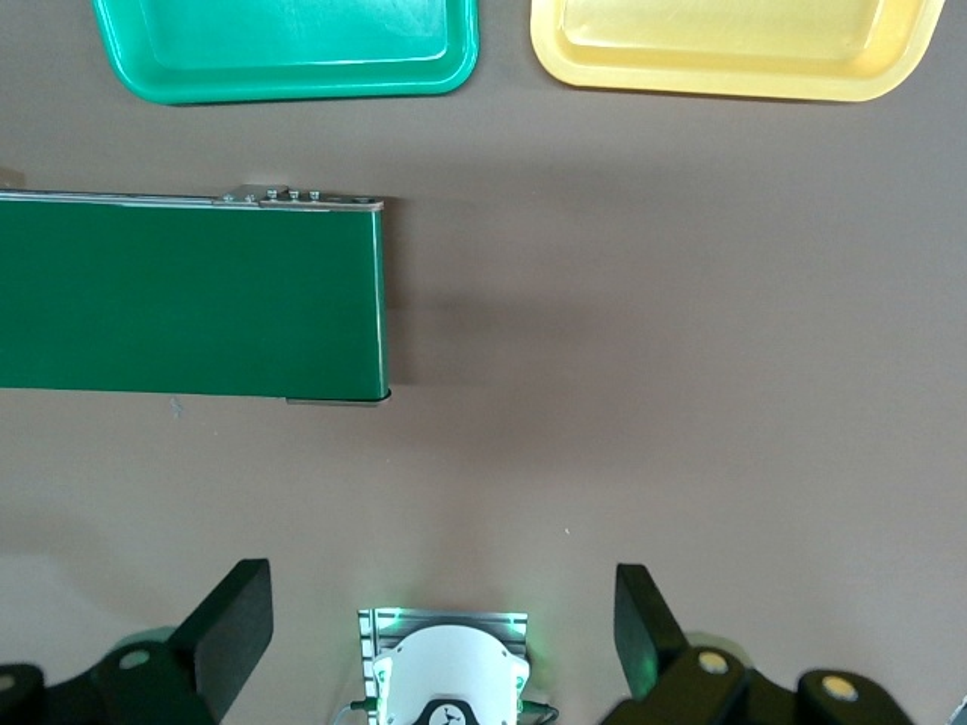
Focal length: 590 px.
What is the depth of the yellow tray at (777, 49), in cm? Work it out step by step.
Actual size: about 26.0 cm
Edges: (535, 50), (925, 50)
Size in pixels = 925 - 535 = 390 px
Distance from the camera = focal length * actual size / size in pixels = 590 * 26.0 / 390 = 39.3 cm
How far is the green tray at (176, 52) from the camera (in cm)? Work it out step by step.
Actual size: about 25.1 cm
Edges: (108, 52), (476, 52)
Size in pixels = 476 - 108 = 368 px
Distance from the camera = focal length * actual size / size in pixels = 590 * 25.1 / 368 = 40.2 cm
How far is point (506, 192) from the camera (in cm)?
45.7
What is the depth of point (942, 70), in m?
0.413
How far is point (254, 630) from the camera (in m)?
0.140
